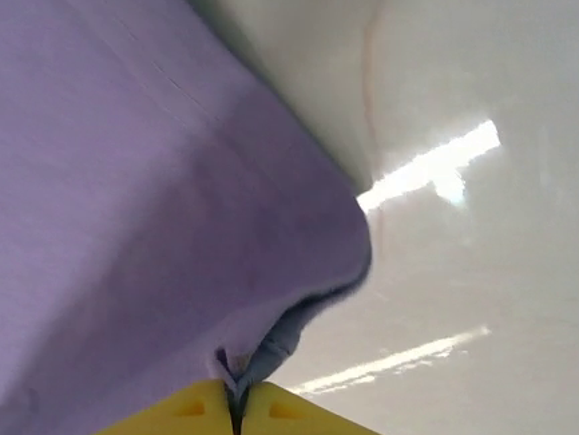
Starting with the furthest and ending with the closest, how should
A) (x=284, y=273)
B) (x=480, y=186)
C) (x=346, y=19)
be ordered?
(x=284, y=273) > (x=480, y=186) > (x=346, y=19)

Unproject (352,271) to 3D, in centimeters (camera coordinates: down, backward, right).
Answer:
(1.5, -15.2, 1.7)

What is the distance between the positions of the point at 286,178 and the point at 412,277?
0.048 metres

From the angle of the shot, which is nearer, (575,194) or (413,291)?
(575,194)

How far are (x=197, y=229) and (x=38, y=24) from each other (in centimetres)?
6.6

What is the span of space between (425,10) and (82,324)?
146 millimetres

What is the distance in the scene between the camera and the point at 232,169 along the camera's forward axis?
13.5 cm

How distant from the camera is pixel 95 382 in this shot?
0.196m

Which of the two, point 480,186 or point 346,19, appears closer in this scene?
point 346,19

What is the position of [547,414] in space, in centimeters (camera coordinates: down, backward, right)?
(6.4, -18.0, 8.4)

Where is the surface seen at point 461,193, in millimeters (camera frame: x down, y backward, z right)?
(-6, -135, 42)

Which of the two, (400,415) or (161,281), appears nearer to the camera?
(161,281)

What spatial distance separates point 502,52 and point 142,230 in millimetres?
102

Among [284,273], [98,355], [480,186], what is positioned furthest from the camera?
[98,355]

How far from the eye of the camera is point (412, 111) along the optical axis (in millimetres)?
123

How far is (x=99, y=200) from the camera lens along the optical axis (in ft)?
0.481

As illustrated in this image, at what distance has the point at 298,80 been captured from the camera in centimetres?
12.1

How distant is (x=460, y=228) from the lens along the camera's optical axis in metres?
0.141

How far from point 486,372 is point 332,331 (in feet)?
0.164

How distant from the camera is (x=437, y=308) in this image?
0.520ft

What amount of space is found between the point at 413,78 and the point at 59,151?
0.093 metres

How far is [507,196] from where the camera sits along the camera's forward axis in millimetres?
133

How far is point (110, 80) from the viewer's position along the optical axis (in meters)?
0.126
